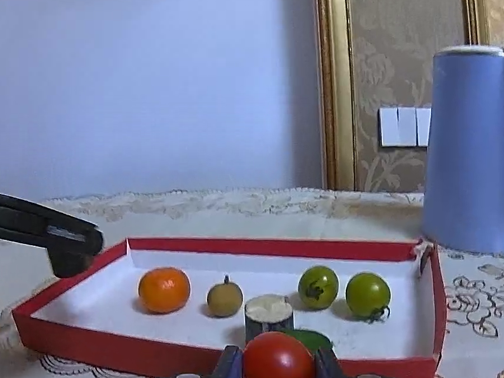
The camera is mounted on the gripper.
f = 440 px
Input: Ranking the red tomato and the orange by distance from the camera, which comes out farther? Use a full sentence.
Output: Between the red tomato and the orange, the one lying at greater depth is the orange.
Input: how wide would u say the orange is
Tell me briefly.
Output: Measured across, the orange comes to 45 mm.
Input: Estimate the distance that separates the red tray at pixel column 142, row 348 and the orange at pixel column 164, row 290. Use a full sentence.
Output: The actual distance between the red tray and the orange is close to 93 mm.
